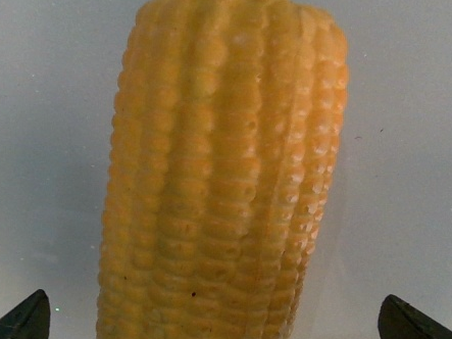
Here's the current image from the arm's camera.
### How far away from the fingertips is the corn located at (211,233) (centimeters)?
2.9

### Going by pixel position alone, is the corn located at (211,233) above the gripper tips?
yes

